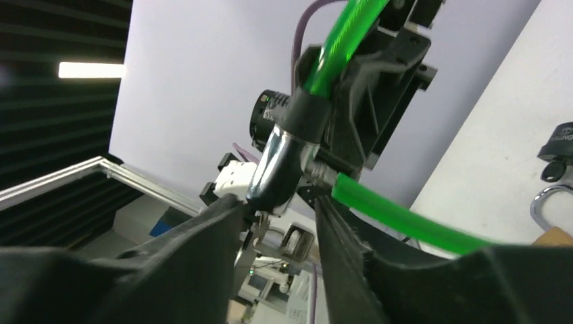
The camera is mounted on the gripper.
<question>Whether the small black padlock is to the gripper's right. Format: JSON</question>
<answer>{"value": true}</answer>
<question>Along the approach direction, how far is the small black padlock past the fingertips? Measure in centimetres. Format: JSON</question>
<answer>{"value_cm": 15.4}</answer>
